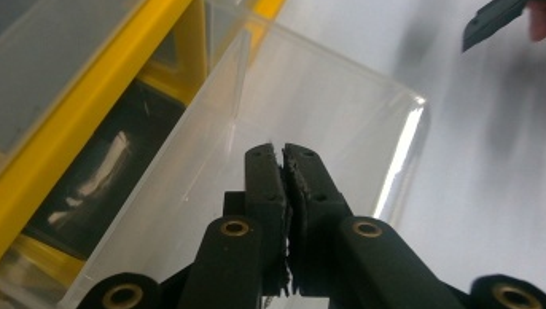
which one closer to camera, the spot at (56, 236) or the spot at (74, 78)?
The spot at (74, 78)

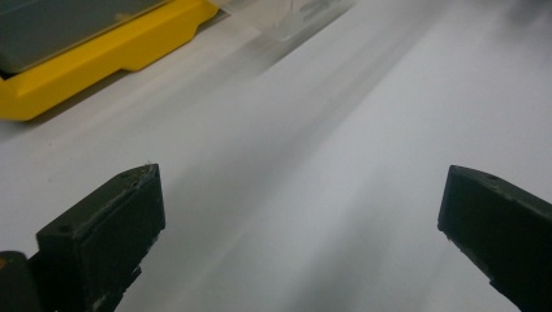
which one closer to camera, the spot at (525, 46) or the pulled-out drawer at pixel (293, 17)?
The pulled-out drawer at pixel (293, 17)

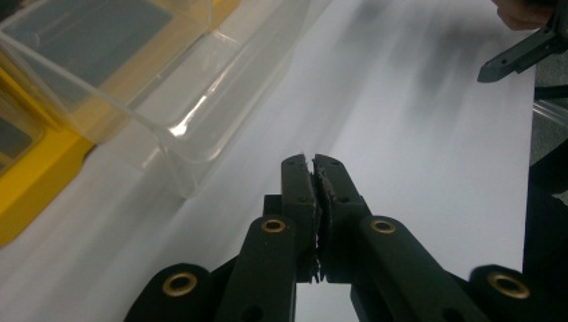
which one closer to camera, the spot at (468, 267) or the spot at (38, 189)?
The spot at (38, 189)

